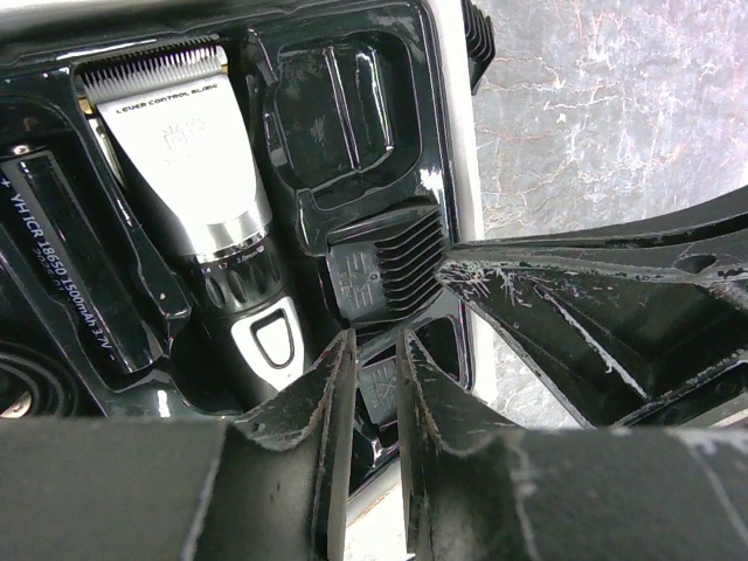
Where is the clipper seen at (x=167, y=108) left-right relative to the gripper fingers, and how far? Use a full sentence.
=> With respect to the gripper tips, the lateral displacement of the clipper seen at (x=167, y=108) is 60 millimeters left.
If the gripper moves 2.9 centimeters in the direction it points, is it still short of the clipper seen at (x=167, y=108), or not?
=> Yep.
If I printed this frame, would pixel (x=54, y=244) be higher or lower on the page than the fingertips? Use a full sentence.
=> In the frame, pixel (x=54, y=244) appears higher than the fingertips.
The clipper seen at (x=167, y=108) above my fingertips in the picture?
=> Yep.
